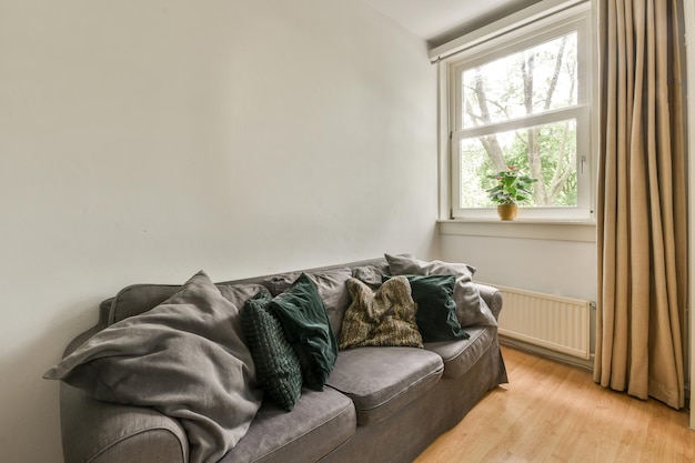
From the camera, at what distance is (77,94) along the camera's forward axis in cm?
144

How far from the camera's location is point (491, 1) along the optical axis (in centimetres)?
265

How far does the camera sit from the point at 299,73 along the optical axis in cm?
220

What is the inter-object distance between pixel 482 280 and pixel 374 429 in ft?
6.51

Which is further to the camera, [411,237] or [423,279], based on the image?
[411,237]

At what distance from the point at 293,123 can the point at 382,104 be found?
2.92 ft

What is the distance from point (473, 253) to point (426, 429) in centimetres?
177

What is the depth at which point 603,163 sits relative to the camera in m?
2.22

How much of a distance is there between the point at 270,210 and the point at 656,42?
2.41m

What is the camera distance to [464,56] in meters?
3.13

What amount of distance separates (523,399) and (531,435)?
36 centimetres

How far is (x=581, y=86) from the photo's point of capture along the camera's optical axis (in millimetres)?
2564

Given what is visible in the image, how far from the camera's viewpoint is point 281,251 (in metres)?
2.13

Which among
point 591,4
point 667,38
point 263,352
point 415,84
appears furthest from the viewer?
point 415,84

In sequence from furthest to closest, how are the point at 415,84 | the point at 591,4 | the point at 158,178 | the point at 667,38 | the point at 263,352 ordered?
the point at 415,84
the point at 591,4
the point at 667,38
the point at 158,178
the point at 263,352

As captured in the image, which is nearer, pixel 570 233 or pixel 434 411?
pixel 434 411

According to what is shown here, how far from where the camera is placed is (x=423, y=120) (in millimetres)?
3125

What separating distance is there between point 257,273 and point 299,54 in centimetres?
137

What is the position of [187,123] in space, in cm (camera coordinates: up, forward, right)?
(53, 174, -79)

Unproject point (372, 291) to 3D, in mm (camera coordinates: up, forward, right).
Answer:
(-341, 2002, 142)

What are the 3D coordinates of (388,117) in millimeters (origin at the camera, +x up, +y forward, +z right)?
(906, 2791, 321)

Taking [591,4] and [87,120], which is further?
[591,4]

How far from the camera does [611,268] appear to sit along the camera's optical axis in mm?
2160
